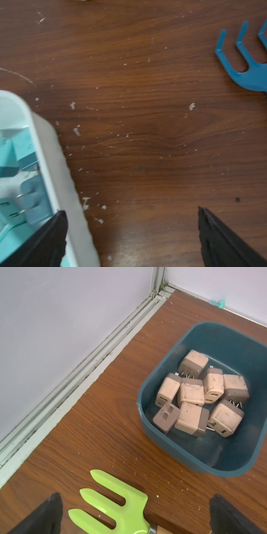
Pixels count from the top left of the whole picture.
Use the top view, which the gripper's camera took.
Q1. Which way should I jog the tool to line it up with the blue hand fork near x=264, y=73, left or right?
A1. right

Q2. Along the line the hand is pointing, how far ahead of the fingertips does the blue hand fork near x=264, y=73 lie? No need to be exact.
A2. about 14 centimeters

